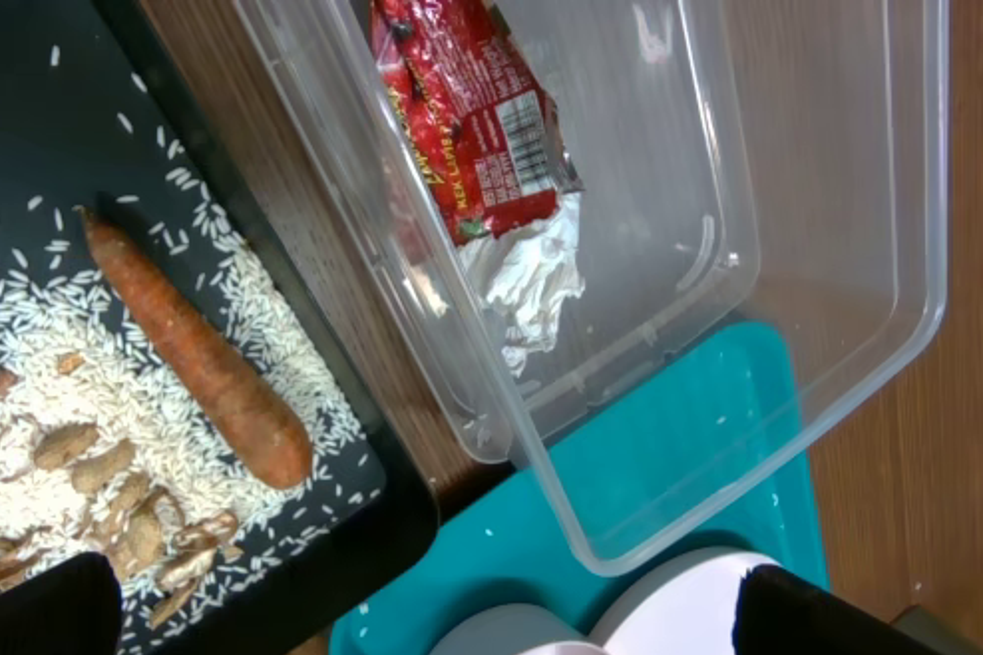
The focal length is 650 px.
For the carrot to come early in a sideways sweep across the picture, which side should the sweep start on, left or right?

left

Should the operator aim the camera further left or right to push the carrot out of the frame sooner?

right

